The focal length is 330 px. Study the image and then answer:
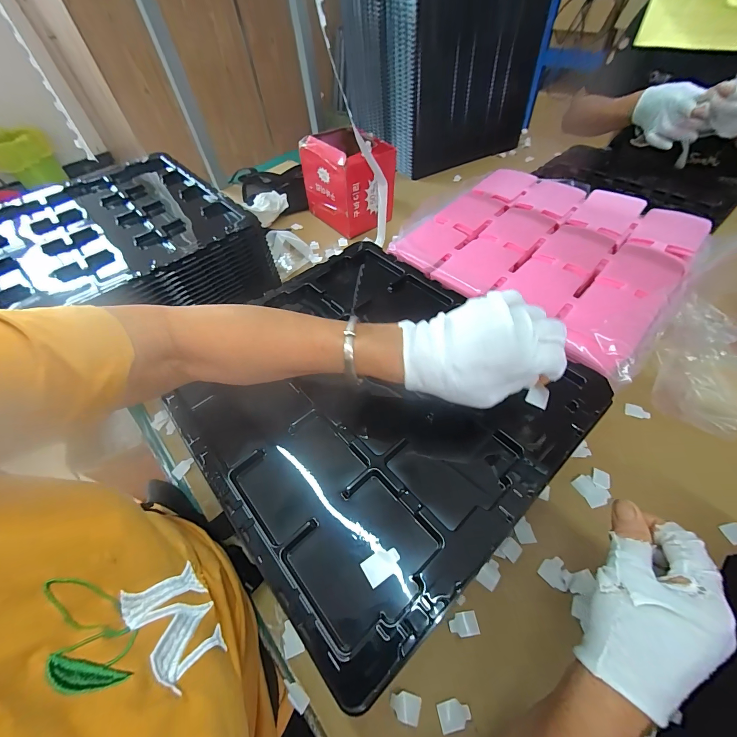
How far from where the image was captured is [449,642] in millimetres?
300

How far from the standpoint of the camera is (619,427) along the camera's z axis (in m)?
0.403

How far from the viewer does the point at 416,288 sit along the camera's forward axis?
16.61 inches

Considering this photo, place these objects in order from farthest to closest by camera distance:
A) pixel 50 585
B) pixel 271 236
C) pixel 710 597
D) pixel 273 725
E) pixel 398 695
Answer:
pixel 271 236, pixel 273 725, pixel 398 695, pixel 710 597, pixel 50 585

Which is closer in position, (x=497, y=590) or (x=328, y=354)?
(x=328, y=354)

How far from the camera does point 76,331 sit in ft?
0.700

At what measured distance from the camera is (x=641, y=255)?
39.9 centimetres

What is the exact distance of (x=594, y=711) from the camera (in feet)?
0.626

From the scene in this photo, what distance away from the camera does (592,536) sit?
0.334 meters

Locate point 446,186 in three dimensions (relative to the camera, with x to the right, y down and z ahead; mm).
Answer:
(184, -429, 784)

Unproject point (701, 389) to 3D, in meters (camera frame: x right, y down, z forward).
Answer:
(0.409, 0.026, 0.408)

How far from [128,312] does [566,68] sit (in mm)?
1929

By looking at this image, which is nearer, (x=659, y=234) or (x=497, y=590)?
(x=497, y=590)

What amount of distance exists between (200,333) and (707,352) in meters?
0.605

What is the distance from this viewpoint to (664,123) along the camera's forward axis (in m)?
0.613

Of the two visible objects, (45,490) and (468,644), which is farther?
(468,644)

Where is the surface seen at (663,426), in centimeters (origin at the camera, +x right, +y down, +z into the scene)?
(35.1, 6.9, 39.4)

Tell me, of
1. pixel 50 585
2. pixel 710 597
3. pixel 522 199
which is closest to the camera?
pixel 50 585

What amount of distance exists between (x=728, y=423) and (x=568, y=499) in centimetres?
21.3

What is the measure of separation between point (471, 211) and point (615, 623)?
0.481 metres

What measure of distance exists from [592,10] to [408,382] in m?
1.686

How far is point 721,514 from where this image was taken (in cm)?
33.4

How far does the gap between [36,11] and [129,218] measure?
7.451 feet
